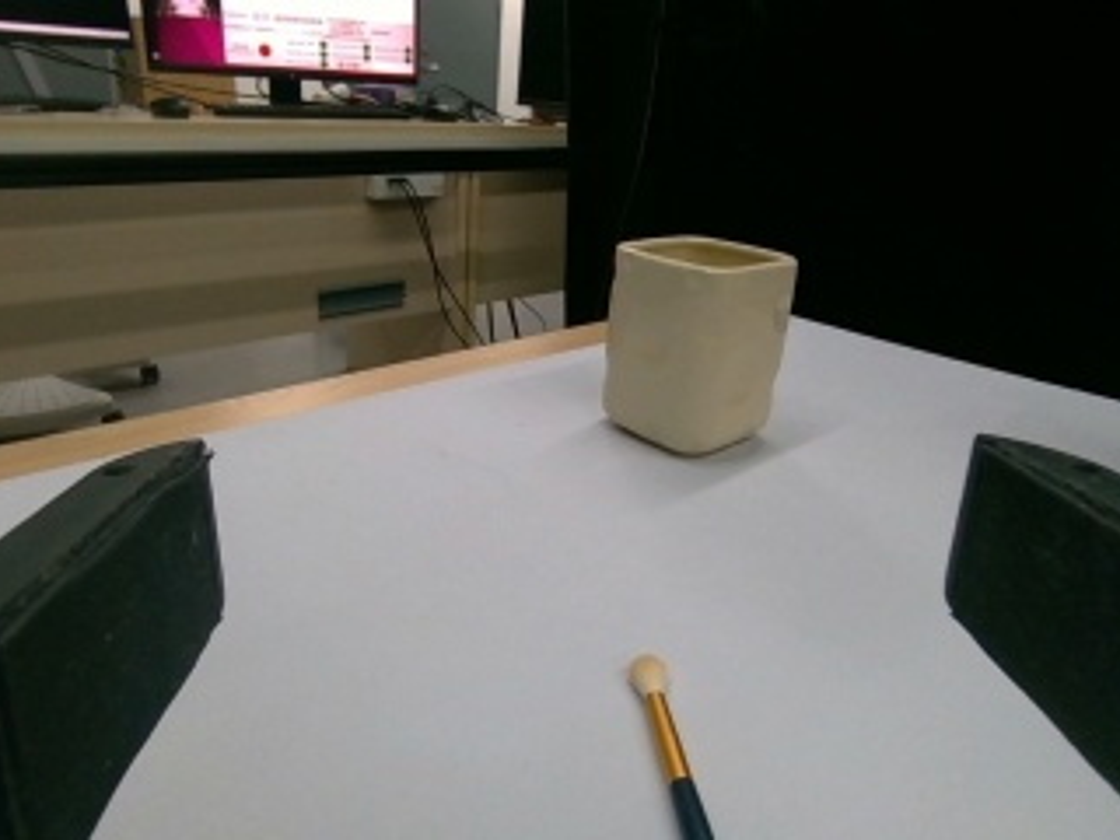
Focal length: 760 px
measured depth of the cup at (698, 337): 40 cm.
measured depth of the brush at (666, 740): 23 cm.
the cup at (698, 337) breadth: 10 cm.
